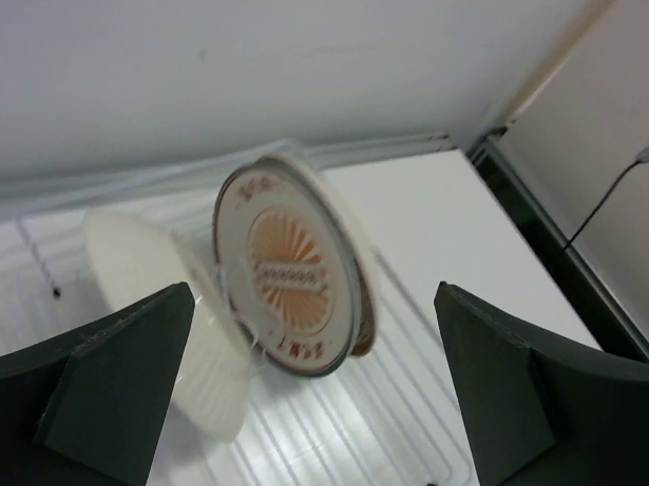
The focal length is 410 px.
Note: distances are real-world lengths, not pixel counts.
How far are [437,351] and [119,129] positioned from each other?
1.542ft

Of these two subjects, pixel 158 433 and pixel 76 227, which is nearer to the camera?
pixel 158 433

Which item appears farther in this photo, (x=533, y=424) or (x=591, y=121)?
(x=591, y=121)

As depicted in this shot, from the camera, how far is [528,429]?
83 millimetres

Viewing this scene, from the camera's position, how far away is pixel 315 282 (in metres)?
0.361

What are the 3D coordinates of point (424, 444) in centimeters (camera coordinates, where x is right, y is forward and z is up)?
(10.8, 44.3, -21.8)

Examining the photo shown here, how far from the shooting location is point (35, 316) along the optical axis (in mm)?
396

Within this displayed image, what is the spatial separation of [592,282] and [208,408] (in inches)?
31.08

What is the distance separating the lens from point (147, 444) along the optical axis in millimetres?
116

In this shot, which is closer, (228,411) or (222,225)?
(228,411)

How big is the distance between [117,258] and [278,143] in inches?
16.13

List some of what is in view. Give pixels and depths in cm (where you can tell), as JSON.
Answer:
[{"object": "orange sunburst plate", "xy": [289, 269], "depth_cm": 38.3}, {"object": "white petal-patterned plate", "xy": [212, 364]}, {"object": "brown-orange rimmed plate", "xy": [365, 332], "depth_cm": 33.1}]

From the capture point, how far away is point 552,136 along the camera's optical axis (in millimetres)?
814

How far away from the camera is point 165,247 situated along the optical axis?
0.299 m

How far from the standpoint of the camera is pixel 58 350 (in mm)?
87

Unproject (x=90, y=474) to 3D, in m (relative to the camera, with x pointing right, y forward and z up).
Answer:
(-0.050, 0.089, -0.050)

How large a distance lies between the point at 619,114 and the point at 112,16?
2.561 ft

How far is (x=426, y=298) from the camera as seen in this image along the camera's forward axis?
0.548m
